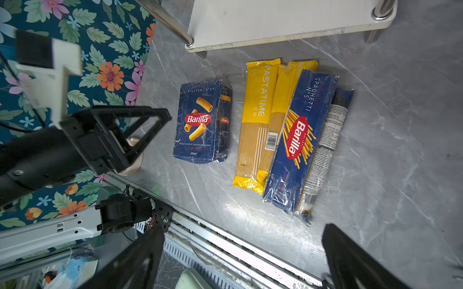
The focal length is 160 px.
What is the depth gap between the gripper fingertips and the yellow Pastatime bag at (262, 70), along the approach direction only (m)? 0.387
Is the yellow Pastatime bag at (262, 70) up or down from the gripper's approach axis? up
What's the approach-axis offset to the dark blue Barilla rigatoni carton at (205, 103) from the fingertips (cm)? 37.2
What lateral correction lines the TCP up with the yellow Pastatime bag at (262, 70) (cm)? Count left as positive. -5.8
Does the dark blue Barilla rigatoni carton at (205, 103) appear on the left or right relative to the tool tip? left
